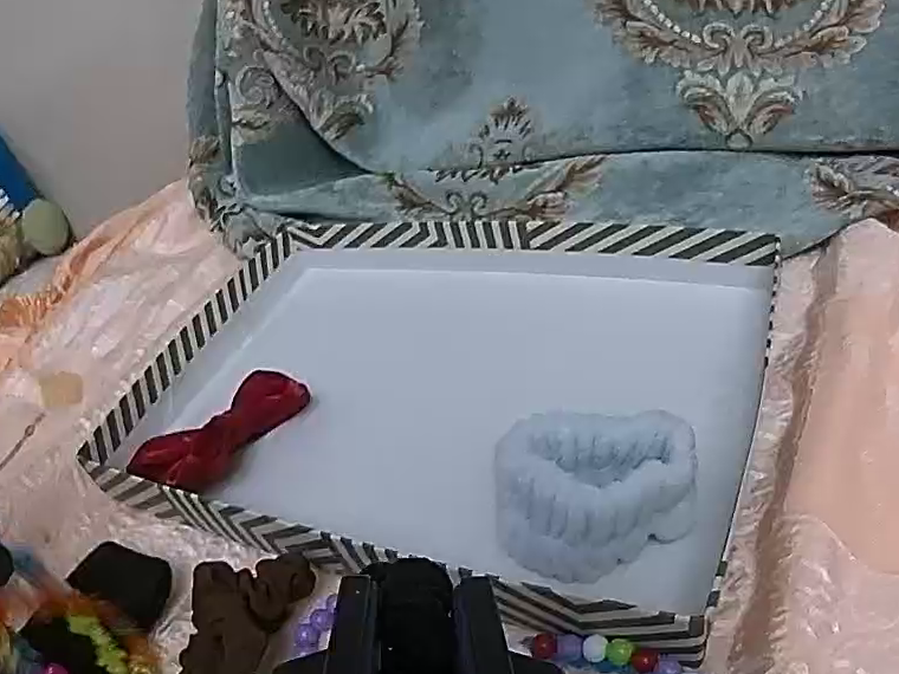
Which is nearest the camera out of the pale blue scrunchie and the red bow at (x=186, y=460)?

the pale blue scrunchie

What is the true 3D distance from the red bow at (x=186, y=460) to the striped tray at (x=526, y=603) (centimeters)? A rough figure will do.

around 20 cm

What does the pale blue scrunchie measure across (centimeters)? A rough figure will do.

around 7 cm

